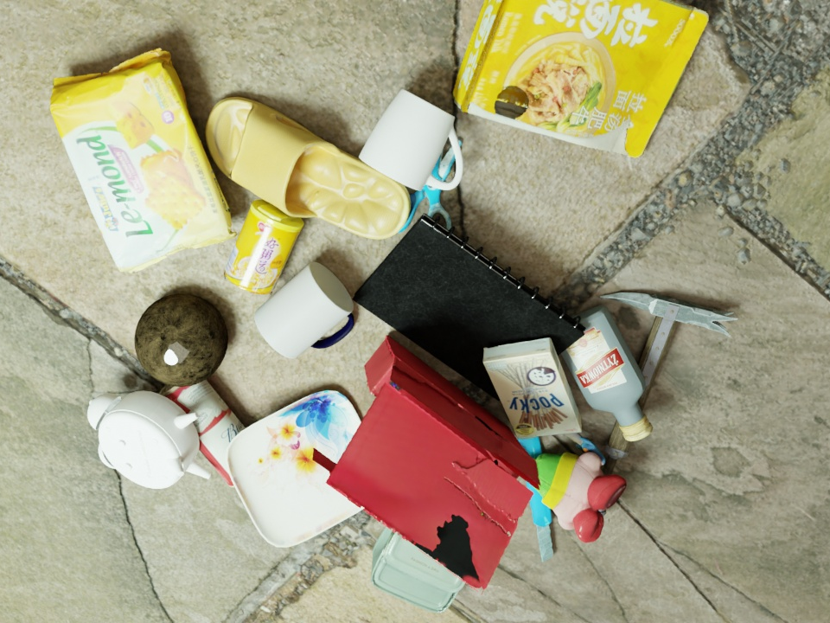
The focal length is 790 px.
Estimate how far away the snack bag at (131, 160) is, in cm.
94.8
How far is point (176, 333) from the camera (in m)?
0.977
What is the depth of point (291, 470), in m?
1.054
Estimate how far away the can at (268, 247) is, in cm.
96.5
